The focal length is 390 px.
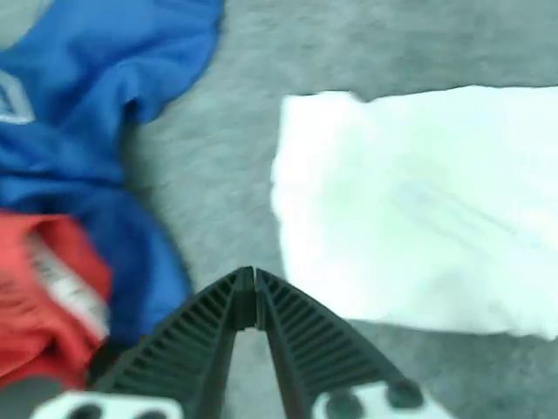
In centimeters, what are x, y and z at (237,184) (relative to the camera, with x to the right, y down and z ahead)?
(-2.4, -1.5, 23.4)

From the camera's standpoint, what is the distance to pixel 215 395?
91 millimetres

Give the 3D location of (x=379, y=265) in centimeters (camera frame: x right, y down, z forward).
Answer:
(5.8, 3.1, 22.3)

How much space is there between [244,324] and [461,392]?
15.5cm

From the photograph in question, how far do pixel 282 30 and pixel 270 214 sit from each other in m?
0.113

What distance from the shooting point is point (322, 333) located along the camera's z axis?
96mm

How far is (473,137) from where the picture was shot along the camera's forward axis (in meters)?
0.226

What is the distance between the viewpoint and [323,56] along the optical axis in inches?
9.38

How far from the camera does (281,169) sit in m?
0.233

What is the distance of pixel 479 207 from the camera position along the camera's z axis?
22.1 cm

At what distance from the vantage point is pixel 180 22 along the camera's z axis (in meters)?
0.230

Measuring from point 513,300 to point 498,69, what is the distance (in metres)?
0.131

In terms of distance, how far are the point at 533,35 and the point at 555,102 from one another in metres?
0.042

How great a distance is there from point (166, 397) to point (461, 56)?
0.237 metres

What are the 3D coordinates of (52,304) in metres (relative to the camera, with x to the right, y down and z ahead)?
(-0.096, 0.040, 0.169)

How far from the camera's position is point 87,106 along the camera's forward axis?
0.224 meters

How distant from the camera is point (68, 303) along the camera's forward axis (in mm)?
172
